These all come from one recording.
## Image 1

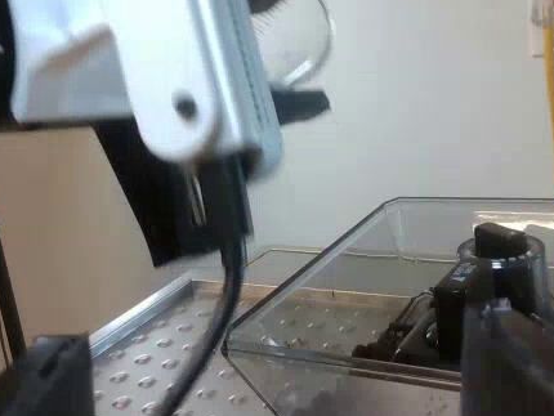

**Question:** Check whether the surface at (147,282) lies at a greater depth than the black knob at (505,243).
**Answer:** Yes.

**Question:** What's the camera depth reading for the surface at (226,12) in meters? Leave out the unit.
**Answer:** 0.200

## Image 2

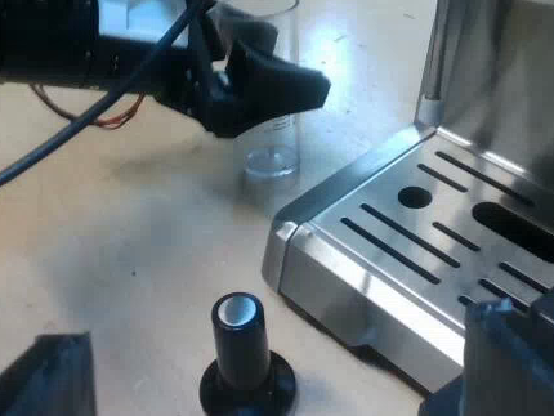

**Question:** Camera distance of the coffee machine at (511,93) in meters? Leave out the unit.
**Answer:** 0.420

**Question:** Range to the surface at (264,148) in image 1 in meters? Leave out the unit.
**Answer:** 0.199

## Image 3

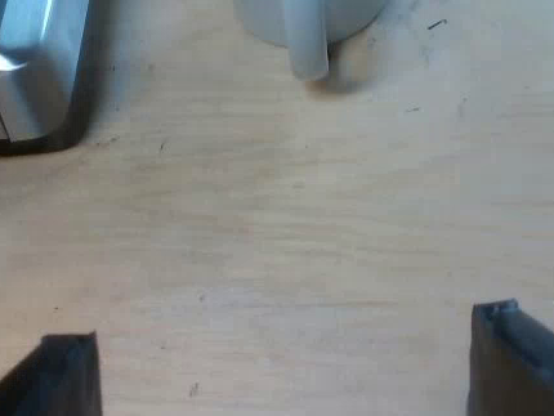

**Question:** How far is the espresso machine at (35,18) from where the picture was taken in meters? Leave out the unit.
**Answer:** 0.340

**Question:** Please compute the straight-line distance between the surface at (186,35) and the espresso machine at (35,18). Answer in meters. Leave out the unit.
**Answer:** 0.081

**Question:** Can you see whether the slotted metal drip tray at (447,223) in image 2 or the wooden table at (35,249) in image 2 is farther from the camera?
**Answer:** wooden table

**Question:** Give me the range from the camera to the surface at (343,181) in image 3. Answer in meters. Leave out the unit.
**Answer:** 0.334

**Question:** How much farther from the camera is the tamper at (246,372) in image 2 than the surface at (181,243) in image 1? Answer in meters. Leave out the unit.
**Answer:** 0.105

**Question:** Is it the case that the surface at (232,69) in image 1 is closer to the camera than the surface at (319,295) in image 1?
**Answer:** Yes.

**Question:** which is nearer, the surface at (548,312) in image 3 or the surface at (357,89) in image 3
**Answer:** surface at (548,312) in image 3

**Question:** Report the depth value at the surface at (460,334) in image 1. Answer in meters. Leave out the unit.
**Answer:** 0.286

